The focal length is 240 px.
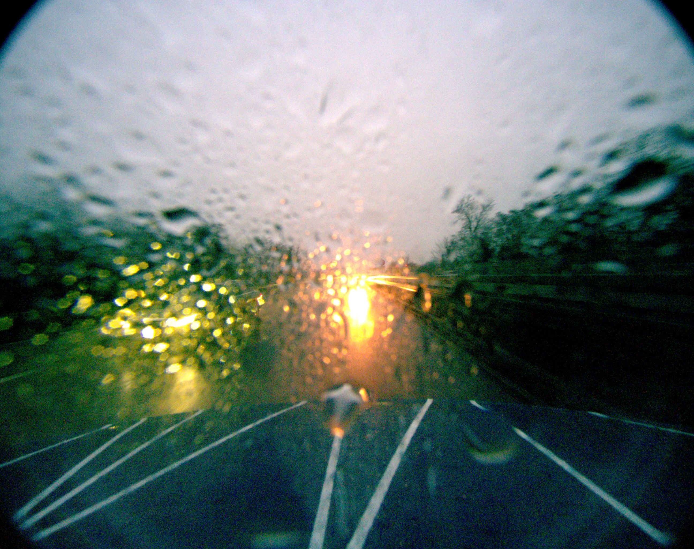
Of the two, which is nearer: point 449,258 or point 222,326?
point 222,326

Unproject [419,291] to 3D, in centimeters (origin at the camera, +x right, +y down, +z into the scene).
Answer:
(349, 68, 1200)

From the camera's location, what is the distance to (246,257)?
108ft

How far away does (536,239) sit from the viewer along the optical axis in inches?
1109

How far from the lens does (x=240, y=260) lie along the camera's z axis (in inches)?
1201

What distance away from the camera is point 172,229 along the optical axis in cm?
2090

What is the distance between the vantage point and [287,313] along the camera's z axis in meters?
11.0

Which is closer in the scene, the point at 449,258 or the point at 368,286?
the point at 368,286

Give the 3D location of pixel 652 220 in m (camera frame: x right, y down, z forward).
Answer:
(31.20, -5.79, 24.96)

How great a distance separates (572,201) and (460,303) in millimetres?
30999

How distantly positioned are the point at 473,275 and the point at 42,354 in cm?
4316

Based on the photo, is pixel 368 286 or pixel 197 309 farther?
pixel 368 286

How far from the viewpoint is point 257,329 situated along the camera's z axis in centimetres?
787

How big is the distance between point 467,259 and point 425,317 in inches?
1785

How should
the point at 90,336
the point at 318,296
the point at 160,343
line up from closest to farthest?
the point at 160,343, the point at 90,336, the point at 318,296

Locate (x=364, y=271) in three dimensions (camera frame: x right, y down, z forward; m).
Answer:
(2.02, -0.76, 30.14)

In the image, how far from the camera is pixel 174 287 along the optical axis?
1640 centimetres

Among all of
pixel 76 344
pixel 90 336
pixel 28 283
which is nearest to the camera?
pixel 76 344

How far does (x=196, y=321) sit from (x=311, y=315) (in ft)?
17.5

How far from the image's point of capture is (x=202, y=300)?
7811 mm

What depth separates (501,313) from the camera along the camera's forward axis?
5491mm

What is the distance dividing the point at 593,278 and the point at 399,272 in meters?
40.8

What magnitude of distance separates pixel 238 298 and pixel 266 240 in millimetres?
29814
